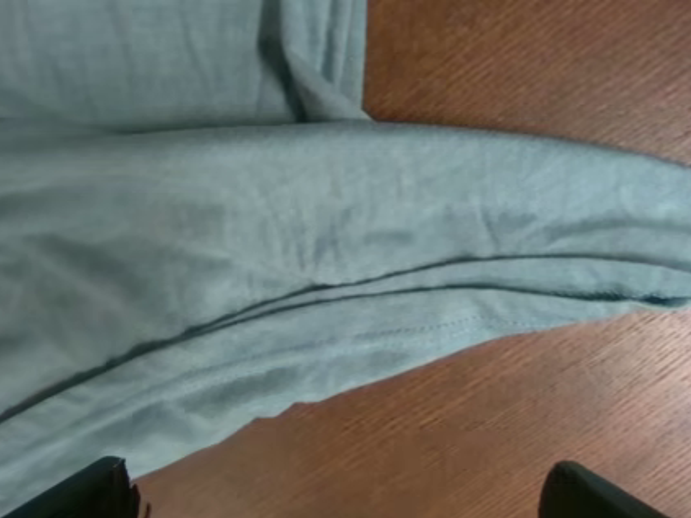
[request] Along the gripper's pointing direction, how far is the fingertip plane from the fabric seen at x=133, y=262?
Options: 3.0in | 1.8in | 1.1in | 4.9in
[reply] 4.9in
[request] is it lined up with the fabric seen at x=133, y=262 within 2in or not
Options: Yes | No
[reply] No
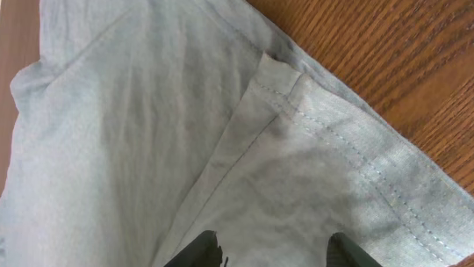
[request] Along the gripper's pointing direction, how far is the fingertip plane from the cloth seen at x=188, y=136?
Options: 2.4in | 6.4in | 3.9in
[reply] 3.9in
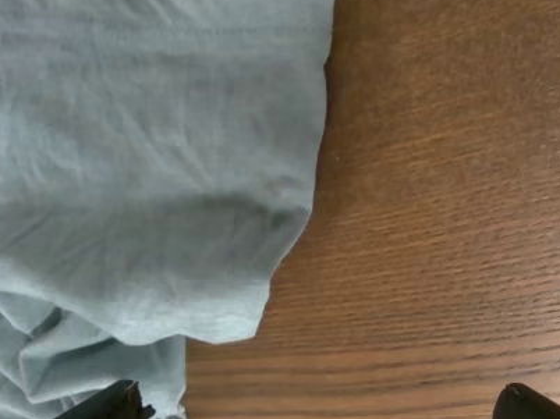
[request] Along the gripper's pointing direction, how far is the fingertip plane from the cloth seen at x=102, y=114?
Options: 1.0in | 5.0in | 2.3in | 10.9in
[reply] 5.0in
